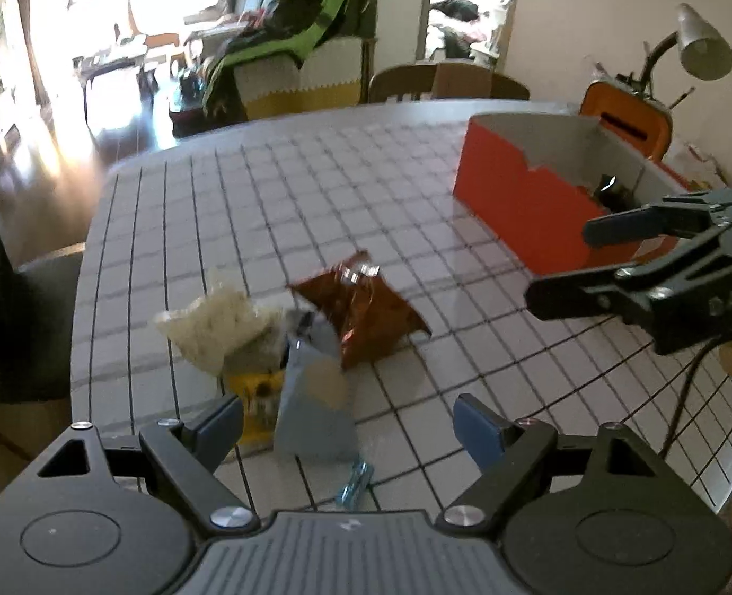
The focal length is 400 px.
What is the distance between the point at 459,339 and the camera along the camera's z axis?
1.092 ft

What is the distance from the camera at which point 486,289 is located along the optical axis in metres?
0.376

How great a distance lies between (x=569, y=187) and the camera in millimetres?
317

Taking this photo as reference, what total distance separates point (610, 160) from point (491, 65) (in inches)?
115.11

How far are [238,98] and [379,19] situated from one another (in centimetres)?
92.0

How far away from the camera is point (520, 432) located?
9.7 centimetres

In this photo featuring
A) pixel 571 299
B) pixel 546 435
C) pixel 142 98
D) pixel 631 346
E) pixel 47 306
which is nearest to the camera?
pixel 546 435

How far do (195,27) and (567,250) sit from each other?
4.489 m

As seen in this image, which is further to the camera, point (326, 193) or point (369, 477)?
point (326, 193)

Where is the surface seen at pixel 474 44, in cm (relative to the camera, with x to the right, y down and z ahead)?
(98.5, -224.1, 291.6)

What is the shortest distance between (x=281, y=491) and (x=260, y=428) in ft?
0.150

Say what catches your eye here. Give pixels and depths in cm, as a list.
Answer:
- checked table (247, 207): 43.7 cm

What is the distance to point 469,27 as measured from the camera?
9.787 ft

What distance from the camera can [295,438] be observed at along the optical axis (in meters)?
0.236

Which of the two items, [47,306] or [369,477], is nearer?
[369,477]

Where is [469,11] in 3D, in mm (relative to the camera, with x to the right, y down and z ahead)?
(1002, -2670, 2928)

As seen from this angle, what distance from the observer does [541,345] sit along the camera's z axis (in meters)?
0.334

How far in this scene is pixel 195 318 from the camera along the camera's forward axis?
262mm
